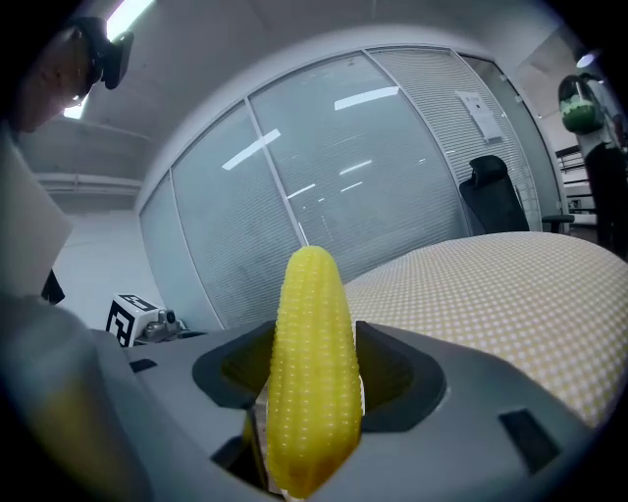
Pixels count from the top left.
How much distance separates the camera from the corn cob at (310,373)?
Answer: around 66 mm
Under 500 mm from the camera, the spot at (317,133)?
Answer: nope
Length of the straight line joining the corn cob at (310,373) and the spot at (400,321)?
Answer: around 350 mm
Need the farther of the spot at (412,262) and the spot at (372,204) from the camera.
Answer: the spot at (372,204)
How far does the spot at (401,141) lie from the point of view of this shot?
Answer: around 736 mm
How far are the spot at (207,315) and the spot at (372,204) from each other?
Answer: around 1733 mm
